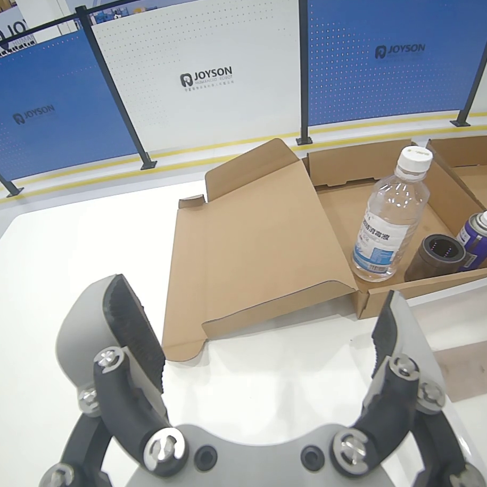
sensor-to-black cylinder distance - 33 cm
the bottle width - 6 cm
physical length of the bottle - 18 cm
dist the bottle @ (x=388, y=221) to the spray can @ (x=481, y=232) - 12 cm
